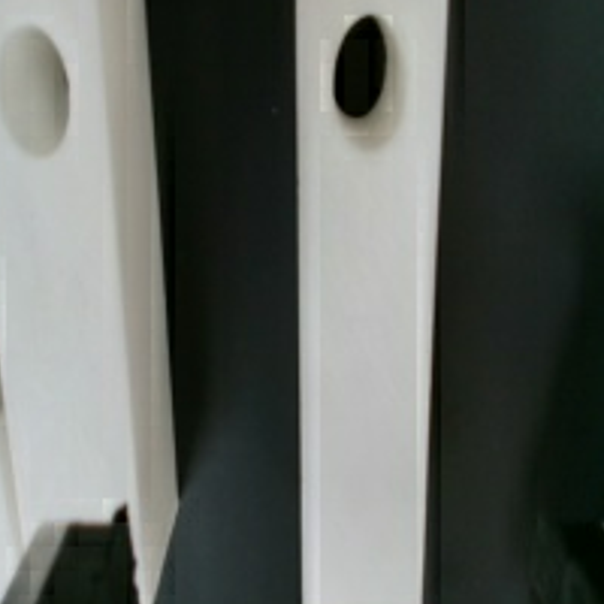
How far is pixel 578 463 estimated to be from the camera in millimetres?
149

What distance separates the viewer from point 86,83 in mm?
101

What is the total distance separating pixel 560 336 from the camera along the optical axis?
0.464 ft

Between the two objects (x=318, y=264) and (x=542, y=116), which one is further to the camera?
(x=542, y=116)

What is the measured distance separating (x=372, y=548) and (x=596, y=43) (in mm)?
95

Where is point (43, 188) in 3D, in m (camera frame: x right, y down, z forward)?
(-0.056, -0.014, 0.104)

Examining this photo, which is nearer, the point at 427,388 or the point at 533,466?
the point at 427,388

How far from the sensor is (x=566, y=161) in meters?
0.132

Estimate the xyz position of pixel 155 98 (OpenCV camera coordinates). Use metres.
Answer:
(-0.040, -0.031, 0.131)

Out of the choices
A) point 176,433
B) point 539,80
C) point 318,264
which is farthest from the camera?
point 176,433

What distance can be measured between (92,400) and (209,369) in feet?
0.127

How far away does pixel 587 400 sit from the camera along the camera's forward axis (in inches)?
5.71

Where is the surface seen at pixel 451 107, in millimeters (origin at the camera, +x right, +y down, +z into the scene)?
(41, -30, 130)

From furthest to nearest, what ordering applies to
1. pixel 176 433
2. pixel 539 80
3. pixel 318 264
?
pixel 176 433, pixel 539 80, pixel 318 264

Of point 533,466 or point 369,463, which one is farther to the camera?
point 533,466

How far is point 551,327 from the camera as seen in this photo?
0.462 feet

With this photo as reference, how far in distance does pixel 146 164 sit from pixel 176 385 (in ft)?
0.131

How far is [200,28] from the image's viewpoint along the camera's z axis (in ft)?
0.418

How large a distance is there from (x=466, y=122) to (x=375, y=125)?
0.104 ft

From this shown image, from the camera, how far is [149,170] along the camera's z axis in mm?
129

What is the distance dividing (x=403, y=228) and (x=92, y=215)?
0.225 feet

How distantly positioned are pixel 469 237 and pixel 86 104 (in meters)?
0.101

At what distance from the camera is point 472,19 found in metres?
0.126
